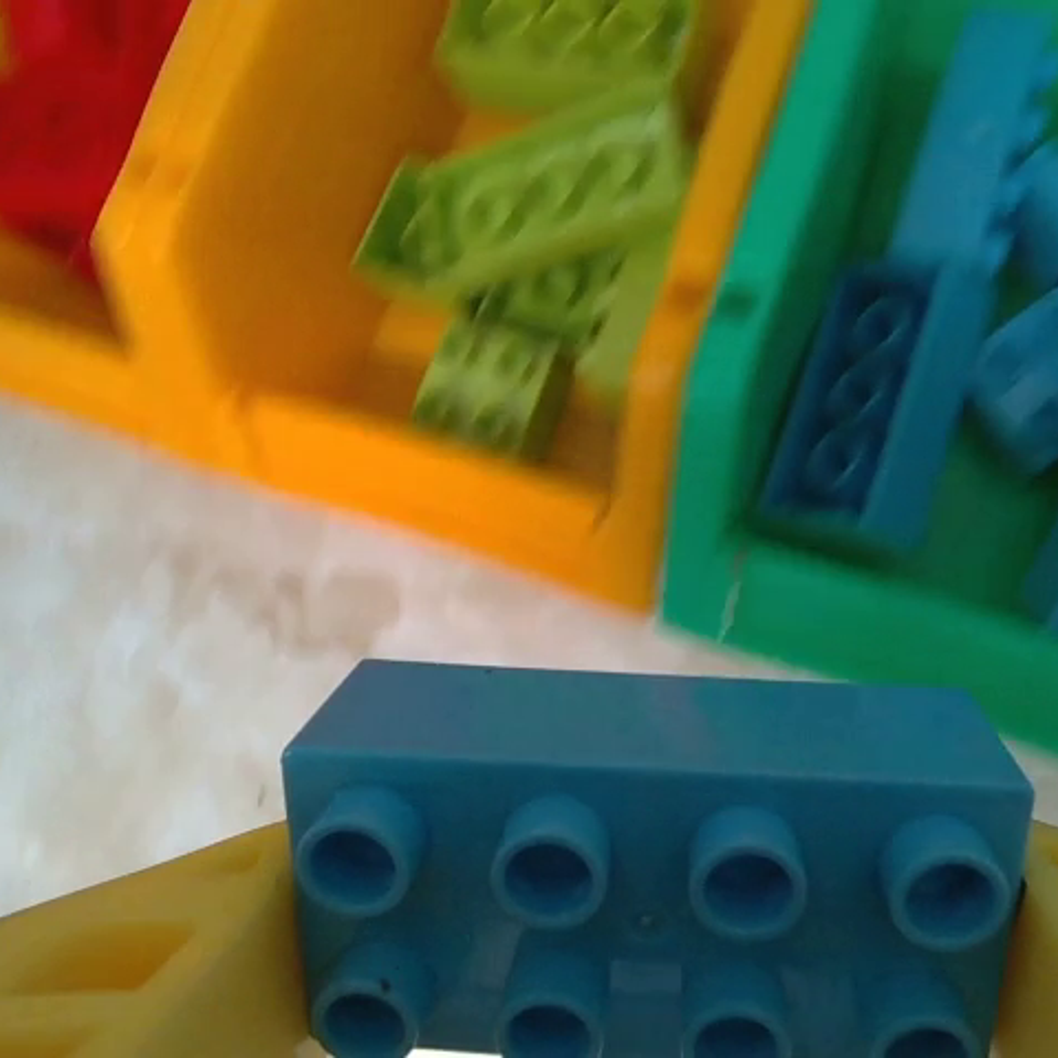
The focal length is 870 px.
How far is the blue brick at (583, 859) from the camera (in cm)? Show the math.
Actual span ≈ 6.0 cm
Opposite edges: (292, 859), (1026, 859)
Apparent span = 1026 - 292 = 734 px
Distance = focal length * actual span / apparent span = 870 * 6.0 / 734 = 7.1 cm
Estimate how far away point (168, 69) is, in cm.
18.4
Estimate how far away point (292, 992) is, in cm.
7.4
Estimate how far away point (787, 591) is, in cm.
17.3
